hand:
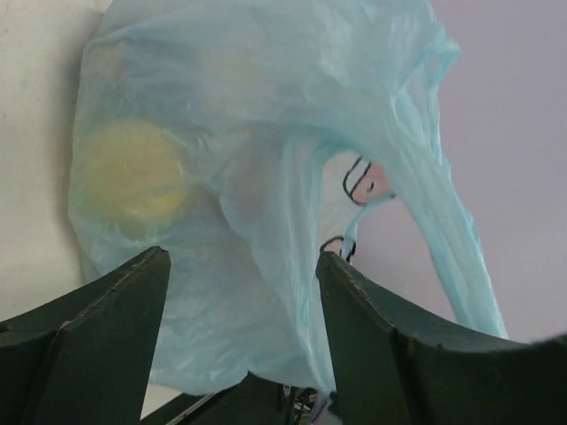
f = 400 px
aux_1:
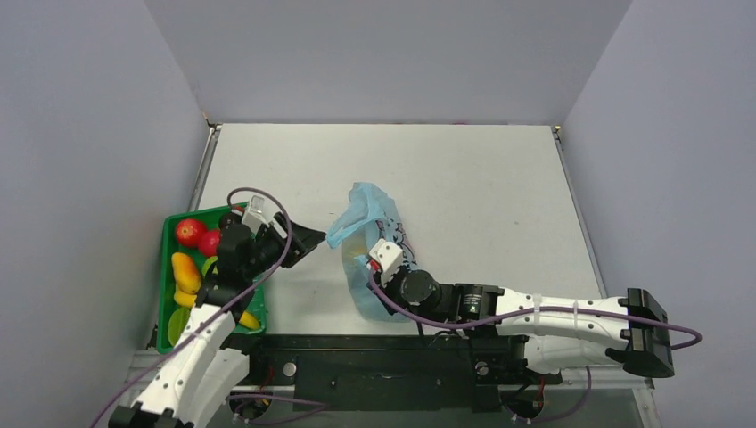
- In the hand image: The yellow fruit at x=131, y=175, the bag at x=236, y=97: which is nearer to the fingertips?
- The bag.
